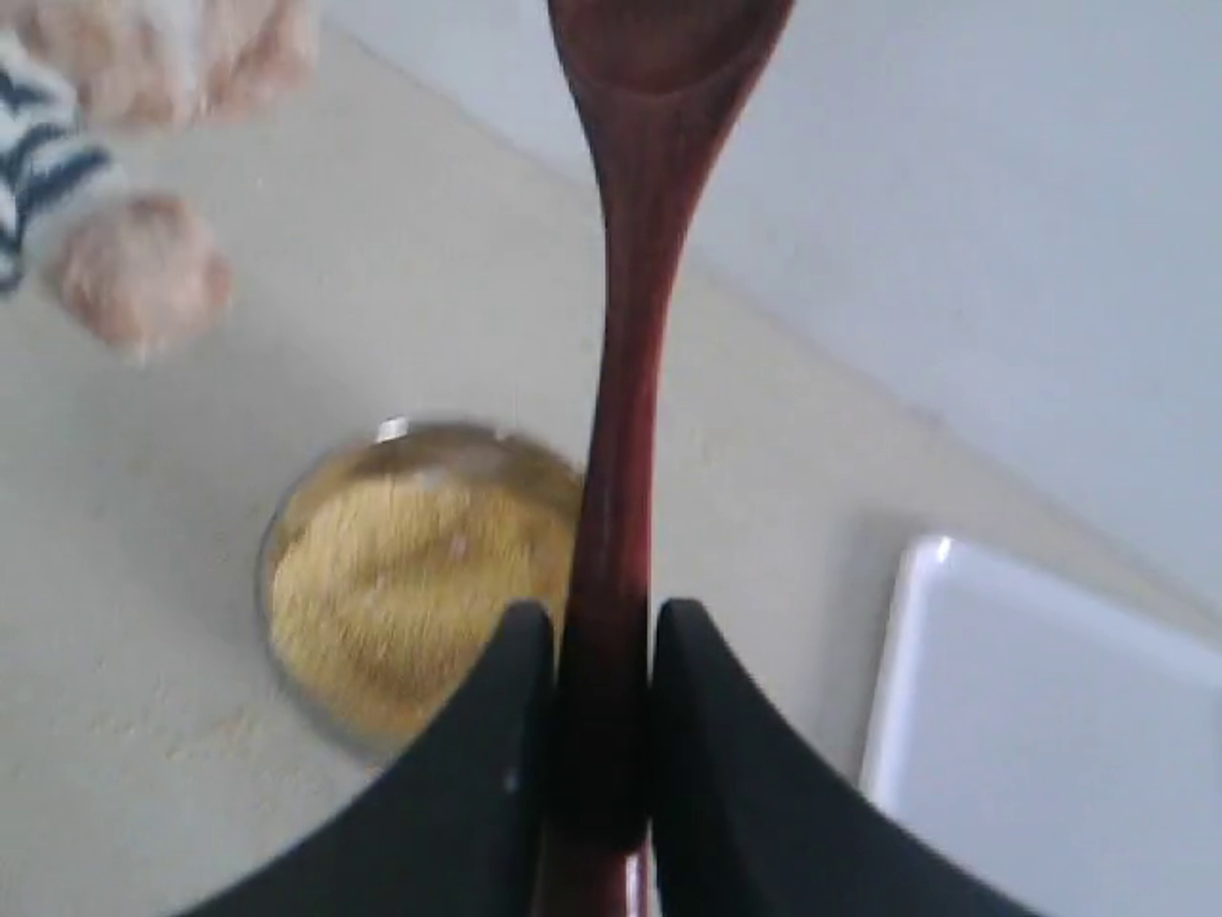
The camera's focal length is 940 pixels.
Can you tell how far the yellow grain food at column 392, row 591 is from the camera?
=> 14.4 inches
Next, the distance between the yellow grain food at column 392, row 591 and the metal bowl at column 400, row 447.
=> 2.4 inches
